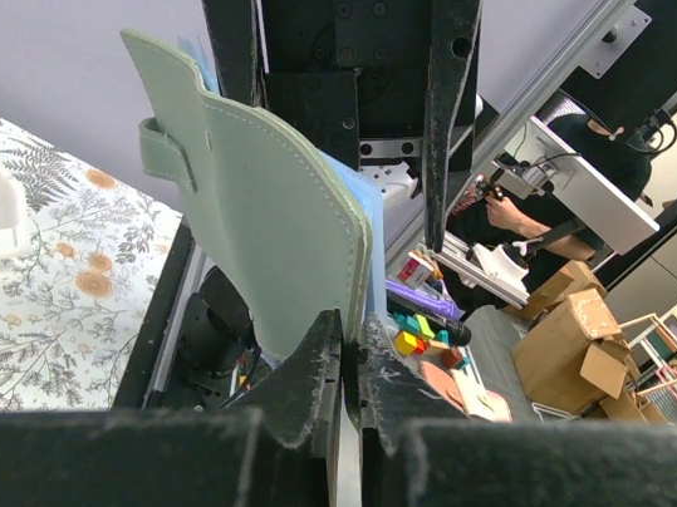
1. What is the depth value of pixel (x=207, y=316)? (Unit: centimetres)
58.1 cm
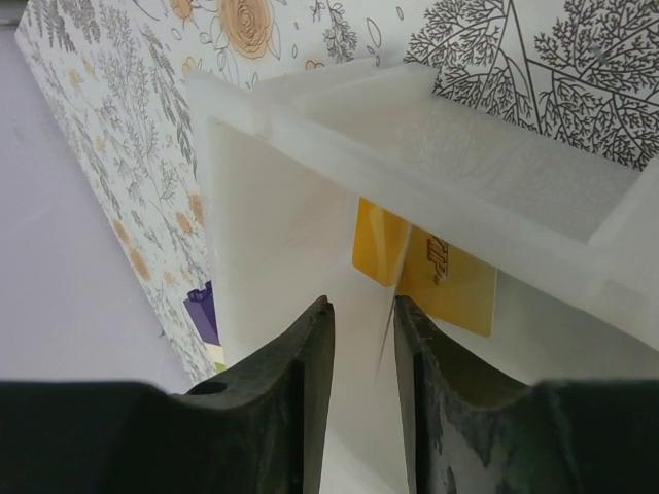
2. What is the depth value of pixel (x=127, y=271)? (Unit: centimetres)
53.5 cm
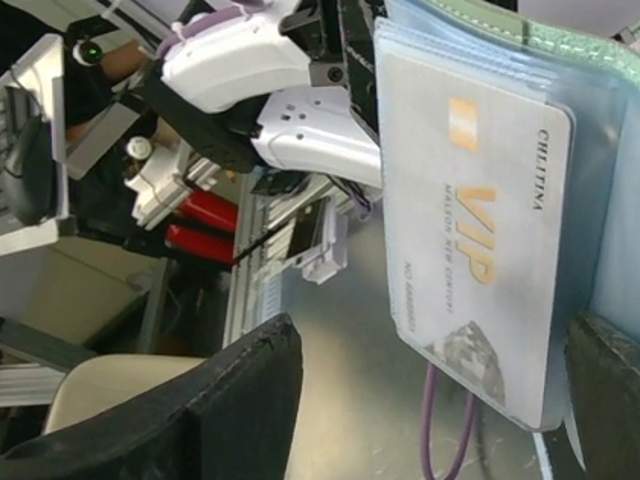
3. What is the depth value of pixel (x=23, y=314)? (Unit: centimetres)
227.6 cm
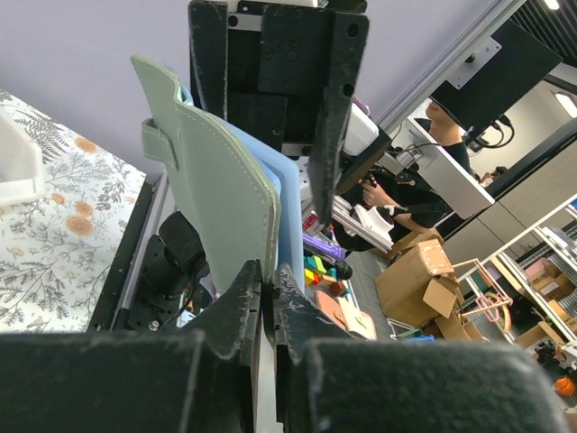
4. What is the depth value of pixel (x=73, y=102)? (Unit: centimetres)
71.3 cm
